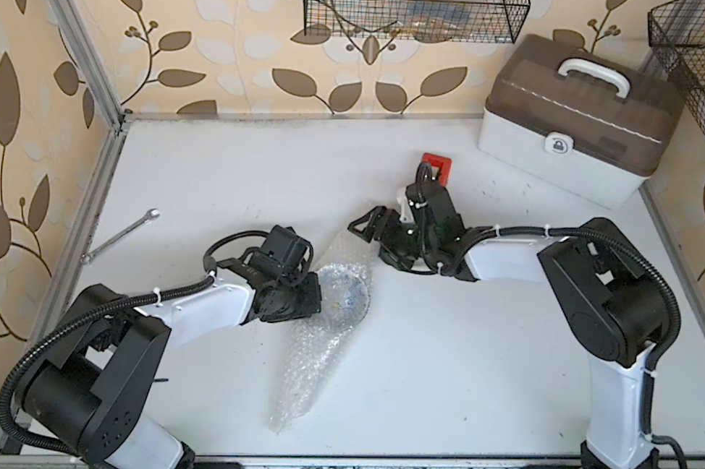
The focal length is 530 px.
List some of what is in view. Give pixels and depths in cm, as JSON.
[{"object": "white brown storage box", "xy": [591, 125], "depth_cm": 93.1}]
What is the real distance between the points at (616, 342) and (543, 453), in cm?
37.3
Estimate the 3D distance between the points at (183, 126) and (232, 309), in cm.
69.8
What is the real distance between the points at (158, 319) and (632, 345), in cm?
46.0
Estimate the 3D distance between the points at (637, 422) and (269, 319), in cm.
50.7
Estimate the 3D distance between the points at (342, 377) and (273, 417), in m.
0.129
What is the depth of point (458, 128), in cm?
120.7
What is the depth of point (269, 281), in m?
0.682
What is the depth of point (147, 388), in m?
0.475
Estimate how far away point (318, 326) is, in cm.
84.0
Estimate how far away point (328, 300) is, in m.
0.890
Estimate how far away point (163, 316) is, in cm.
49.9
